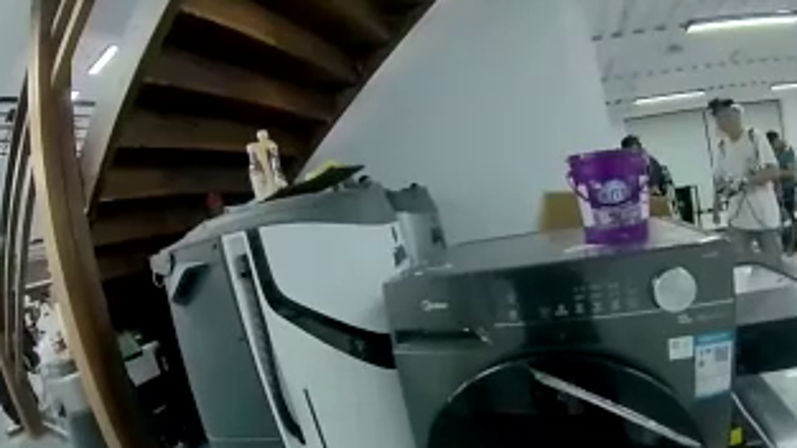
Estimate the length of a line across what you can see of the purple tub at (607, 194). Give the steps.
True size ≈ 14.2 cm
Edge pixels: (576, 197), (648, 197)
Apparent size = 648 − 576 = 72 px
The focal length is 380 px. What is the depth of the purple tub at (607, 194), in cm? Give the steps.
Distance from the camera = focal length × true size / apparent size = 380 × 14.2 / 72 = 74.9 cm
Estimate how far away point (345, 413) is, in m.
0.943
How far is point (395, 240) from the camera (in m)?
1.121
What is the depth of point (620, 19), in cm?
308.1
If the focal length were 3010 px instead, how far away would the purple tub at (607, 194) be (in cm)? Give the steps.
Distance from the camera = focal length × true size / apparent size = 3010 × 14.2 / 72 = 593.6 cm
